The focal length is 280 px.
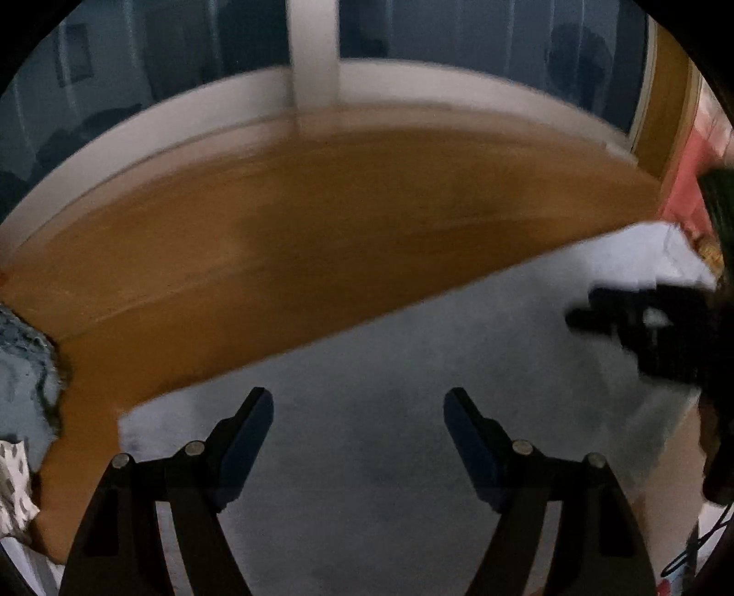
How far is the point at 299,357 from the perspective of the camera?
177 millimetres

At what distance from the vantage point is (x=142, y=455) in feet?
0.421

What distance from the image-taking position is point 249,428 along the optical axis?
91 mm

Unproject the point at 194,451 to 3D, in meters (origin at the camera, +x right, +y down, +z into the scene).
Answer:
(-0.053, 0.044, 0.069)

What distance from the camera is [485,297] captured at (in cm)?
20.6

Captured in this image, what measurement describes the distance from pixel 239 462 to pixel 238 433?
0.035 ft

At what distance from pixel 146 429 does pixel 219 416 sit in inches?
2.54

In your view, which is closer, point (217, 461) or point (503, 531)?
point (503, 531)

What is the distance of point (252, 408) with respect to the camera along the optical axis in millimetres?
98

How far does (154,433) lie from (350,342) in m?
0.155

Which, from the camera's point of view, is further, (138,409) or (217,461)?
(138,409)

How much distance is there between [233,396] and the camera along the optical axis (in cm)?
16.0

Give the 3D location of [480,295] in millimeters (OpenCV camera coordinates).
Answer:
(92, -11, 207)

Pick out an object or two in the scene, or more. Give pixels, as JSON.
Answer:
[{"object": "brown wooden table", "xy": [321, 220]}, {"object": "white window sill", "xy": [230, 96]}, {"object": "pale grey-blue garment", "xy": [390, 367]}]

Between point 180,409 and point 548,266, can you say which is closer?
point 180,409

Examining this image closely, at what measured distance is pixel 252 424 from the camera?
0.093 metres

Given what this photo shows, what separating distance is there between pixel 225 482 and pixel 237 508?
3.41 inches

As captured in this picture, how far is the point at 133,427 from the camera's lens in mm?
139
